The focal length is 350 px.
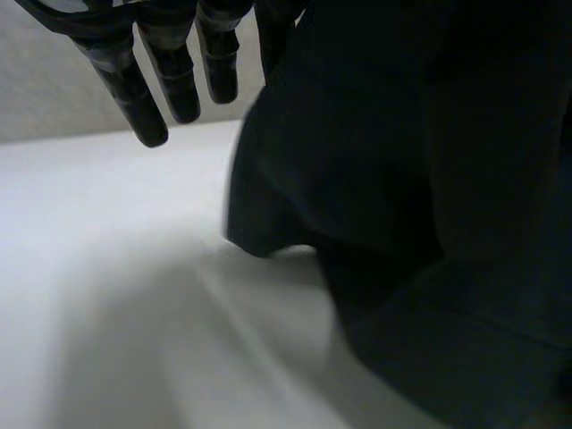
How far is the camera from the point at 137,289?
27.5cm

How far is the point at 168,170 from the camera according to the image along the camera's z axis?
442 mm

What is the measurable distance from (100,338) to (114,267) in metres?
0.07

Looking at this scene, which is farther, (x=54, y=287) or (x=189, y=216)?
(x=189, y=216)

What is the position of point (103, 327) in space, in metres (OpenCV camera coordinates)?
(-0.130, 0.078, 0.246)

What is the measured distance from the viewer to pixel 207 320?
10.17 inches

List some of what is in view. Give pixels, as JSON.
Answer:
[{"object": "dark cloth", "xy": [403, 224]}]

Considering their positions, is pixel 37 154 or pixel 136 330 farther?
pixel 37 154

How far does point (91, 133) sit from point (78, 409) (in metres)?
0.48

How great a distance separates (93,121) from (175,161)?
202 mm

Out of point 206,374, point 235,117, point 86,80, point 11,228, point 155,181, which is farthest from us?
point 235,117

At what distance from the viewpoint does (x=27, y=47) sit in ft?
1.59

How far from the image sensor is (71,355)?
0.23 metres

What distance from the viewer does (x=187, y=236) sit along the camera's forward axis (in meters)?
0.33

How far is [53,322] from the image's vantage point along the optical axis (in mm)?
246

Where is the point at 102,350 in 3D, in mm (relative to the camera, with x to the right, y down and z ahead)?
(-123, 89, 232)

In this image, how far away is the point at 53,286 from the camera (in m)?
0.27

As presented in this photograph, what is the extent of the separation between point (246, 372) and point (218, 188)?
9.23 inches
